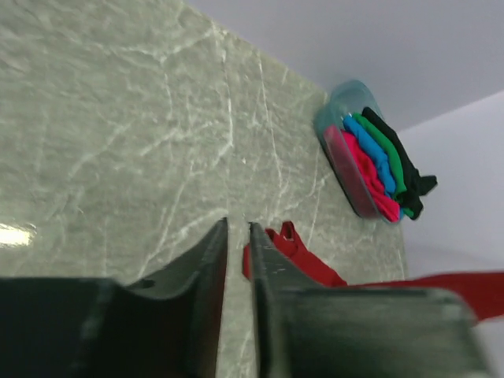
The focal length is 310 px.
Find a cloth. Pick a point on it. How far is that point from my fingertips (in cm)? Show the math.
Where the fingertips would meet: at (238, 227), depth ≈ 14.9 cm
Cloth: at (387, 206), depth ≈ 68.1 cm
Ahead = object depth - fingertip depth = 68.1 - 14.9 = 53.2 cm
Right of the fingertips ≈ 31.0 cm
Down from the fingertips ≈ 1.7 cm
Straight-line distance = √(ahead² + right² + down²) = √(53.2² + 31.0² + 1.7²) = 61.6 cm
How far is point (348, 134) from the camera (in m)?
0.716
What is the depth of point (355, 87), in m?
0.784
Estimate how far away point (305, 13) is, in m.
0.621
